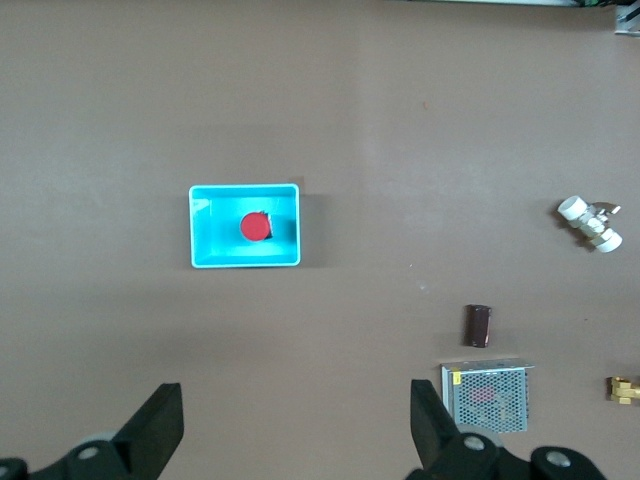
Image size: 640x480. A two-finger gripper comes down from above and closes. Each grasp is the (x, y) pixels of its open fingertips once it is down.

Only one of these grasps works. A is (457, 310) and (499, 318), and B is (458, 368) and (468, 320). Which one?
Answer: A

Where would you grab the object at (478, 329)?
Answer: [[463, 323], [490, 326]]

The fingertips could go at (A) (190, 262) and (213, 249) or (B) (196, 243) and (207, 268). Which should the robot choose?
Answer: A

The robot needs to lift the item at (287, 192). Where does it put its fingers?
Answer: [[246, 180], [247, 200]]

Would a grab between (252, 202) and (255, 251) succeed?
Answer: Yes

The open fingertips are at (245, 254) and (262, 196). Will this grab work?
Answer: Yes

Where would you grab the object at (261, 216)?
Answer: [[255, 248], [257, 205]]

